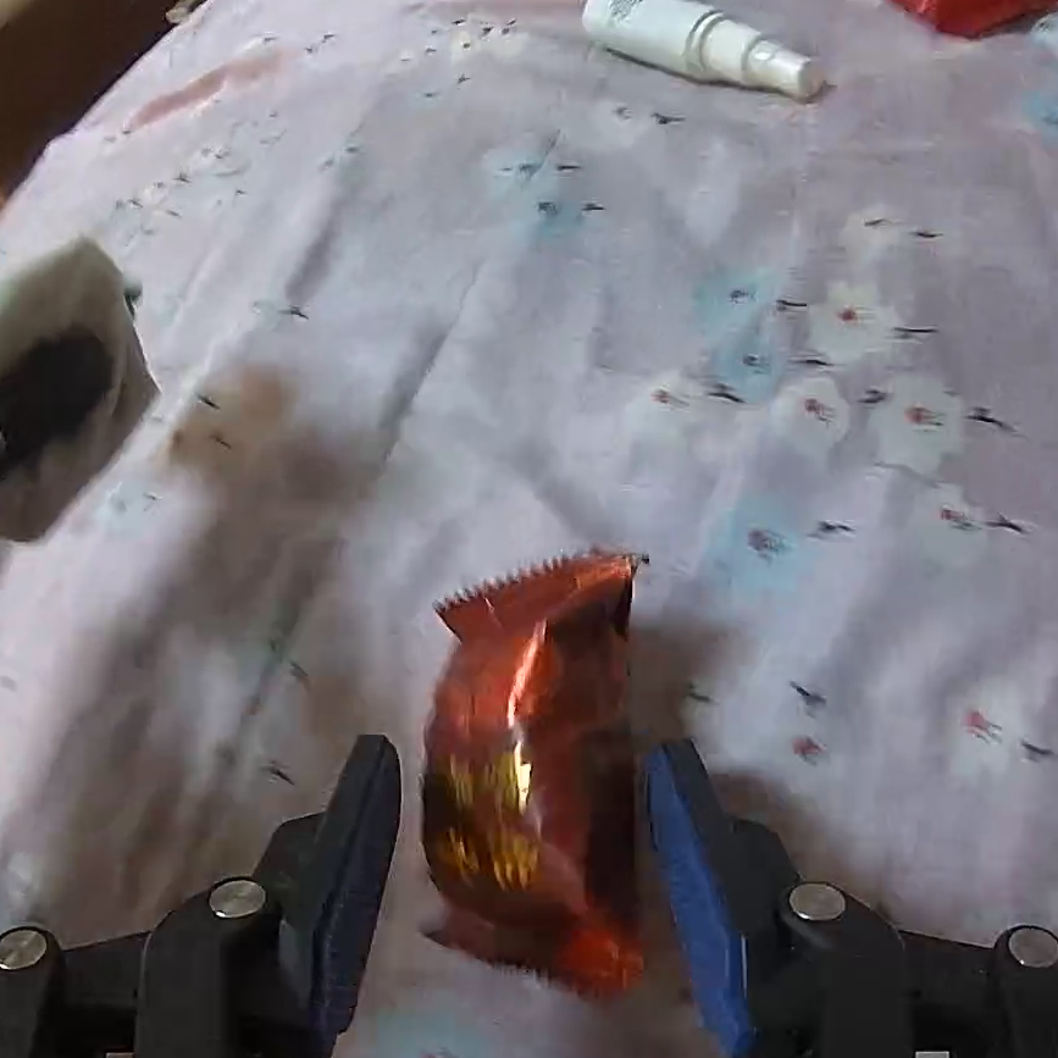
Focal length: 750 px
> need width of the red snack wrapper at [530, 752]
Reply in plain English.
About 29 mm.
